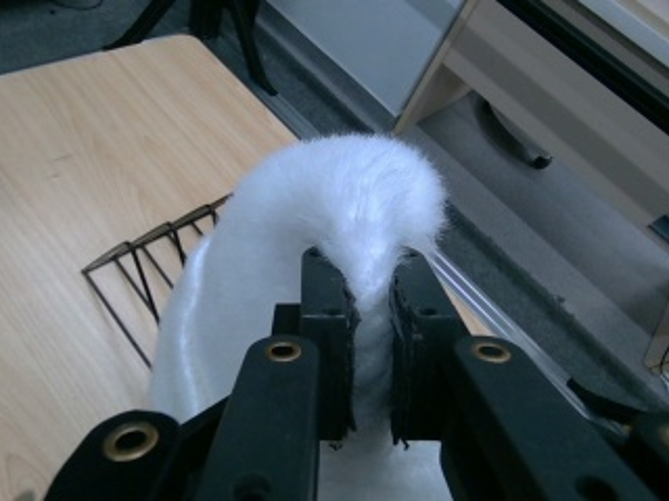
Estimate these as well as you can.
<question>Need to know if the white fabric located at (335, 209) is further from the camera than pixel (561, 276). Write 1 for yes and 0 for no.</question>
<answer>0</answer>
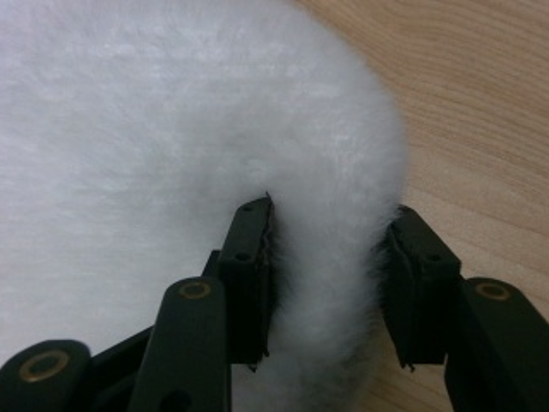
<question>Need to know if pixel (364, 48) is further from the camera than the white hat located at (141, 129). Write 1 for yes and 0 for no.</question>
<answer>1</answer>
